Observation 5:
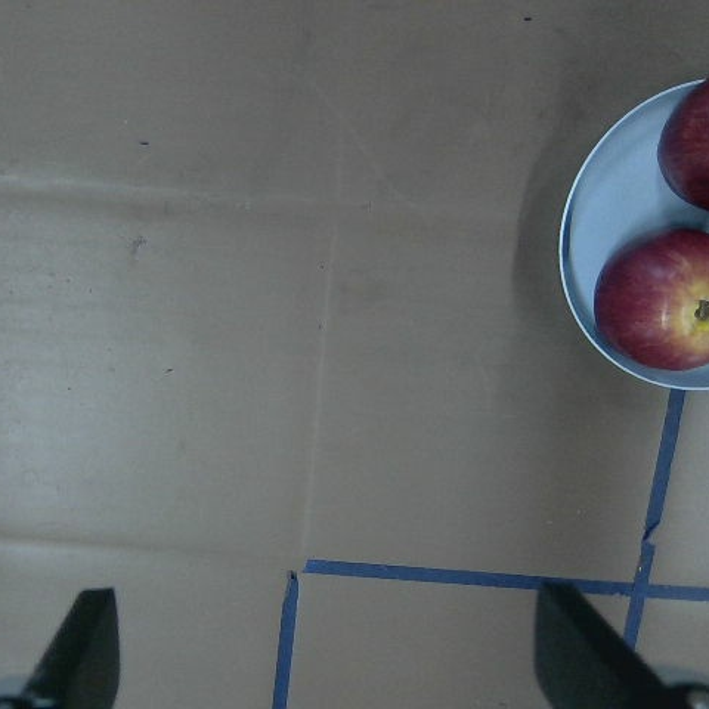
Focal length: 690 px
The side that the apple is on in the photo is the right.
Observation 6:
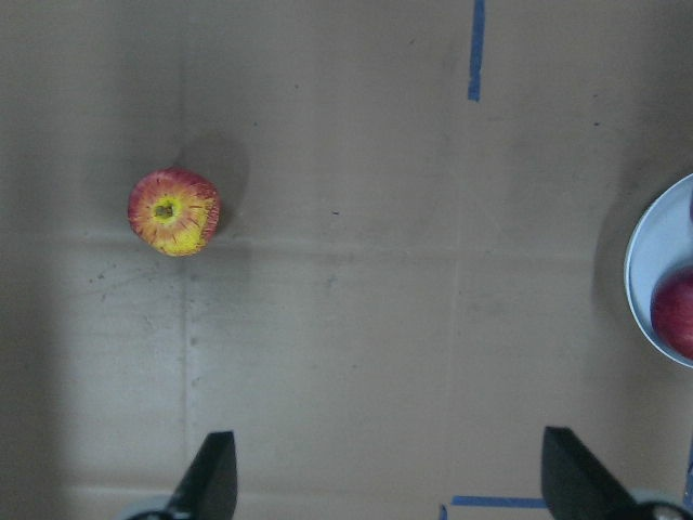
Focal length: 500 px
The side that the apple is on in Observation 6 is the left.
